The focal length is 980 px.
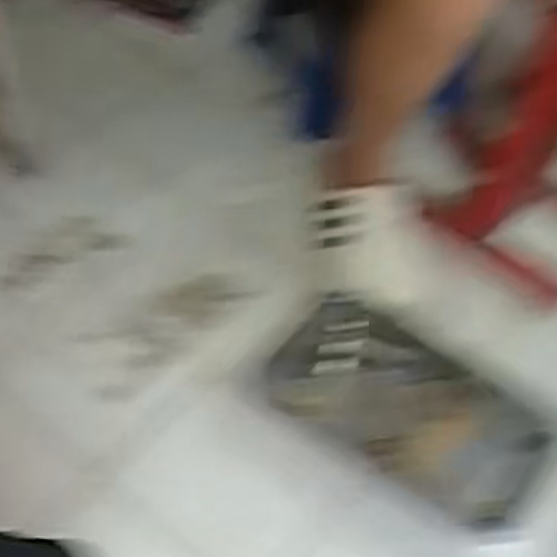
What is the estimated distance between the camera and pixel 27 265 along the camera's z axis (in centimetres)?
114.6

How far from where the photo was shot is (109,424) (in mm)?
1035

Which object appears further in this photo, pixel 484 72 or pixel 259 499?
pixel 484 72

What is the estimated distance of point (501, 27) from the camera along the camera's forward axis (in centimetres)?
122.6

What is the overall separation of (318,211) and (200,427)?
12.83 inches

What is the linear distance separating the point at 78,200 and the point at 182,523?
0.441 m

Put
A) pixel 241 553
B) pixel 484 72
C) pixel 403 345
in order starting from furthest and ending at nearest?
pixel 484 72
pixel 403 345
pixel 241 553

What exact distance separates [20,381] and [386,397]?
1.327ft

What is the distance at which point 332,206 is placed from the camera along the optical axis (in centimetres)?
122.1

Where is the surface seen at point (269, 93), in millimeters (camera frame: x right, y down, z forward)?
(-16, -286, 1522)

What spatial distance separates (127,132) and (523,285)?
61.0 centimetres

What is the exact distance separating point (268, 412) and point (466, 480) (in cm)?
21.8

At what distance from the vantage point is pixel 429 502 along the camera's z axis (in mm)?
1042

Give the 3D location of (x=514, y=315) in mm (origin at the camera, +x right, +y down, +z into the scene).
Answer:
(273, 44, 1200)

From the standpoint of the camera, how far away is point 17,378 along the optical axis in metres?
1.032

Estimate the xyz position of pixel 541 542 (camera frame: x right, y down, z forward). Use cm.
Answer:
(25.9, 26.5, 102.4)

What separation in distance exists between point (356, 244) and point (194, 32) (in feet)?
1.538

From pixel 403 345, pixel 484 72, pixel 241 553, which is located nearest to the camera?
pixel 241 553

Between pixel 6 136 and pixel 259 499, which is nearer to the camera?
pixel 259 499

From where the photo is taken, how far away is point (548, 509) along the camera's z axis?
1054mm

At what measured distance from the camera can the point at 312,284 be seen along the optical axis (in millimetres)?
1197

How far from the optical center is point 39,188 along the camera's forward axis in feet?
3.946

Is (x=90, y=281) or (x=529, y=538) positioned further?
(x=90, y=281)
